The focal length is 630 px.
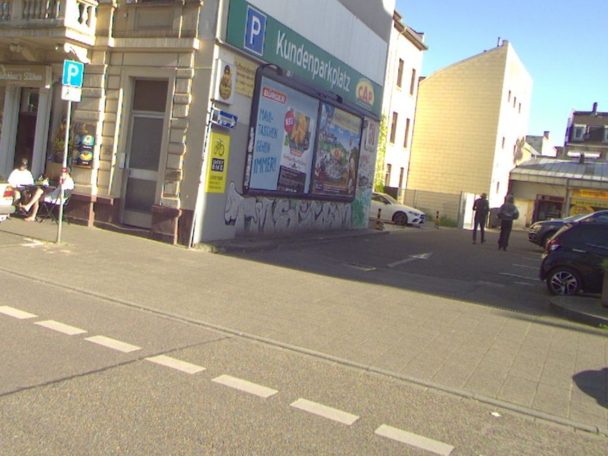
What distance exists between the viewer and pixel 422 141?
4695 cm

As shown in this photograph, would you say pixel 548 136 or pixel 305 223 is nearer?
pixel 305 223

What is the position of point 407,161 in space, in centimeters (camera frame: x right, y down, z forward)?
(739, -472, 4704)

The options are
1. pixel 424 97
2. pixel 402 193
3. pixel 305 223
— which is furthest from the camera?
pixel 424 97

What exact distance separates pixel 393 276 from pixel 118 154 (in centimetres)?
639

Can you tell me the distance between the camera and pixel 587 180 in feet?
163

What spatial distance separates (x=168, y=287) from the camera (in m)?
8.99

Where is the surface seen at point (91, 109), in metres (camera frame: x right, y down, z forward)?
(-4.77, -2.57, 13.66)

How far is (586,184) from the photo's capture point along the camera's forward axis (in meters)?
49.9

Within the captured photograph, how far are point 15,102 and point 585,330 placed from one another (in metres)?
13.2

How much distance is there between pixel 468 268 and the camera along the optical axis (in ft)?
51.3

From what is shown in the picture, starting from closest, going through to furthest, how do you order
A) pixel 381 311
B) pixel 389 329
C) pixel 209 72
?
pixel 389 329 < pixel 381 311 < pixel 209 72

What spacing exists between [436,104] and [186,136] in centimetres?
3617

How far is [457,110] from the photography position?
1808 inches

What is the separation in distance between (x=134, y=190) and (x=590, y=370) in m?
9.62

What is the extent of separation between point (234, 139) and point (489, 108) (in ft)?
114

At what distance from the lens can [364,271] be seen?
43.3ft

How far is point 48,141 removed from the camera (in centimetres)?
1465

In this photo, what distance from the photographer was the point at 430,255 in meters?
17.7

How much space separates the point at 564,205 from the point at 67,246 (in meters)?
47.7

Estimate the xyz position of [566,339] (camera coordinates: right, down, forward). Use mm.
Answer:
(3430, 1411, 9018)

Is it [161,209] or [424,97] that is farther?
[424,97]

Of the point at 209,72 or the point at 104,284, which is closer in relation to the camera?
the point at 104,284
